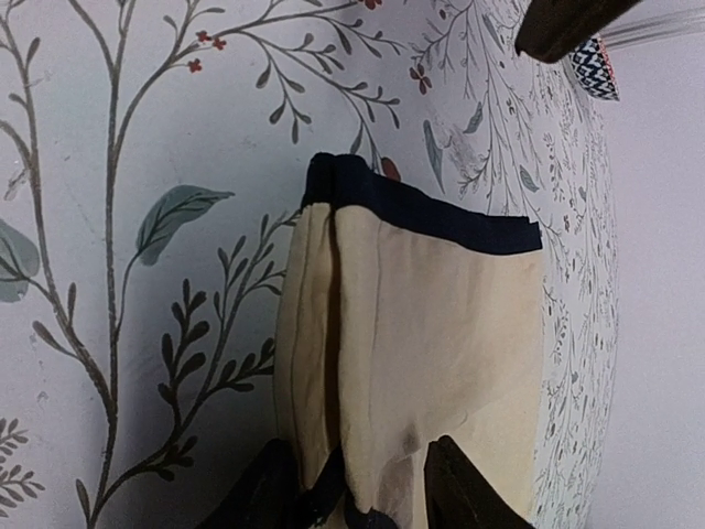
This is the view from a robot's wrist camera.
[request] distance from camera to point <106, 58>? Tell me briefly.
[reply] Somewhere near 2.7 inches.
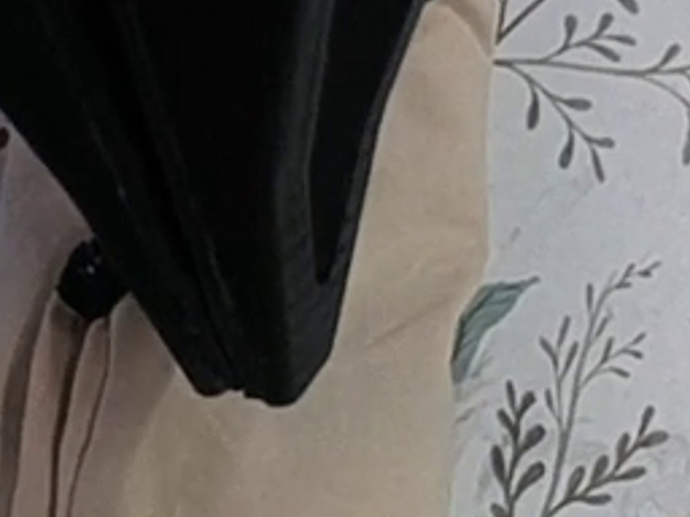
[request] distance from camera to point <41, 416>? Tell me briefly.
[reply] Somewhere near 6.2 inches.
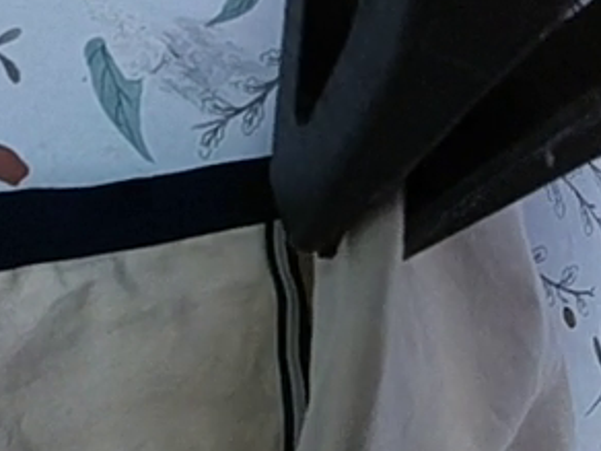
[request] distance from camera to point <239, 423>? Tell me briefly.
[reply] Somewhere near 6.1 inches.
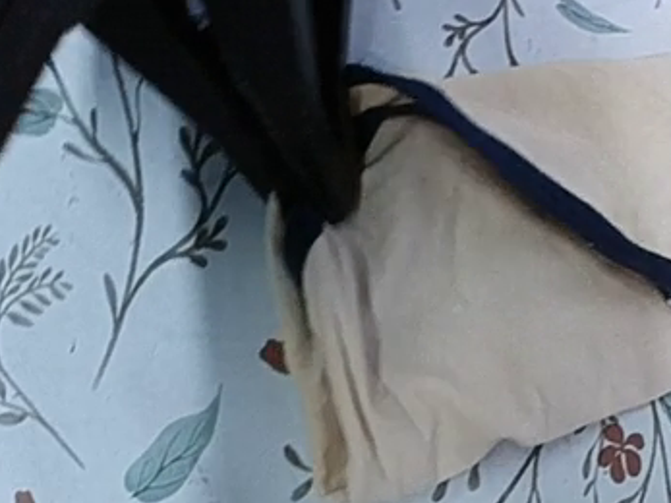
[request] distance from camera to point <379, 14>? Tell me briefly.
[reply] Somewhere near 7.1 inches.
